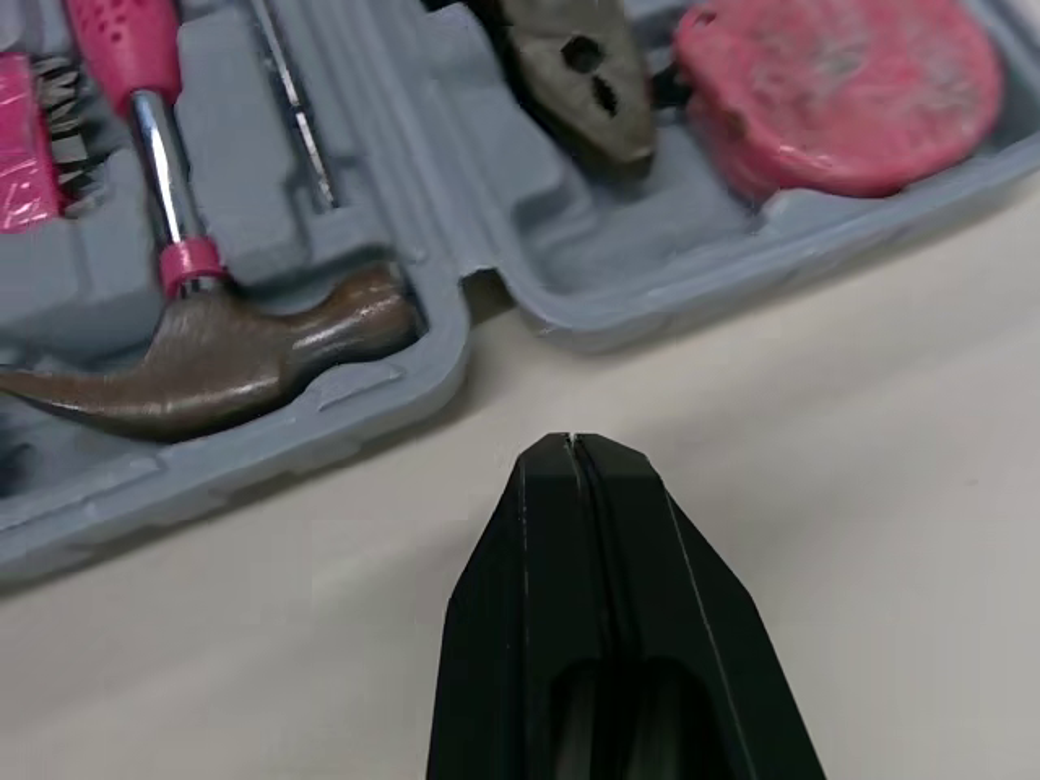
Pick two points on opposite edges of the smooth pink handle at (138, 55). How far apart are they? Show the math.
Real span ≈ 2.0 cm
Edges: (83, 58), (177, 53)
Apparent span = √((177 − 83)² + (58 − 53)²) = 94 px
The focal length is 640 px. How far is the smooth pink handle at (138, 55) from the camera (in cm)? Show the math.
Depth = focal length × real span / apparent span = 640 × 2.0 / 94 = 13.6 cm
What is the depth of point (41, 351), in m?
0.124
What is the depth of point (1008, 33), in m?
0.133
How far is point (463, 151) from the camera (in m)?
0.133
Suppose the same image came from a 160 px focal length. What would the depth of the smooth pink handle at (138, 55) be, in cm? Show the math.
Depth = focal length × real span / apparent span = 160 × 2.0 / 94 = 3.4 cm
